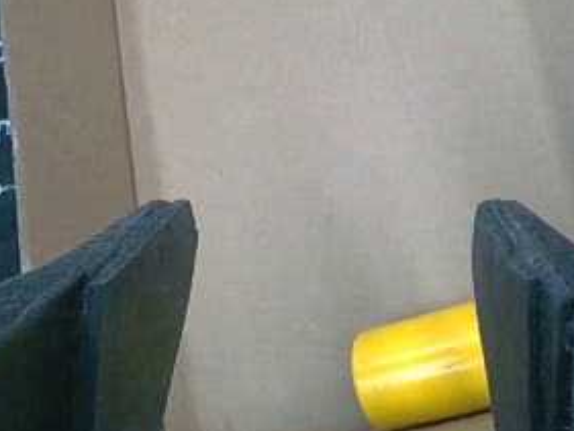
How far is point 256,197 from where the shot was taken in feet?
0.952

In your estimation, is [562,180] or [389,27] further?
[389,27]

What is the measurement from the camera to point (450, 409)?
22.7cm

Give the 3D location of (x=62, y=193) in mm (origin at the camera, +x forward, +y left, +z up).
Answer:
(272, 73, 8)

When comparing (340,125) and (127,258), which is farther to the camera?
(340,125)

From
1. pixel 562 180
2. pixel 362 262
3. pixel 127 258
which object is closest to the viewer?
pixel 127 258

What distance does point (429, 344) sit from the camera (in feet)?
0.748

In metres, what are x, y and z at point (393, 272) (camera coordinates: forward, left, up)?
(0.264, -0.035, -0.018)

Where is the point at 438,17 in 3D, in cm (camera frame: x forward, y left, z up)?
(26.4, -5.1, 6.7)

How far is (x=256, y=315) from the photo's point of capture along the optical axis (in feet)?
0.938

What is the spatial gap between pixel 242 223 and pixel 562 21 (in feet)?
0.428

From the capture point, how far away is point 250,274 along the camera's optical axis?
0.289 metres

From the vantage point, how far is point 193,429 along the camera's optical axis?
0.293 metres

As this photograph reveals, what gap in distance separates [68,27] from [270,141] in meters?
0.085

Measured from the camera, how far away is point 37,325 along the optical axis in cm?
9.2

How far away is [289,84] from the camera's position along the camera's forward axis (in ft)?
0.946

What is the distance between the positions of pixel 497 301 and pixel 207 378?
18.7 centimetres

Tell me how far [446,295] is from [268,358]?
0.066m

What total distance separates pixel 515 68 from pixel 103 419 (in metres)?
0.188

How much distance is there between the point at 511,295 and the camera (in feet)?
0.361

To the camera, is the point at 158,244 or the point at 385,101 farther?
the point at 385,101

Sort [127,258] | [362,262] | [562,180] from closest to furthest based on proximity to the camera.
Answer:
1. [127,258]
2. [562,180]
3. [362,262]

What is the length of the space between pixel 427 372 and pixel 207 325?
0.314 feet
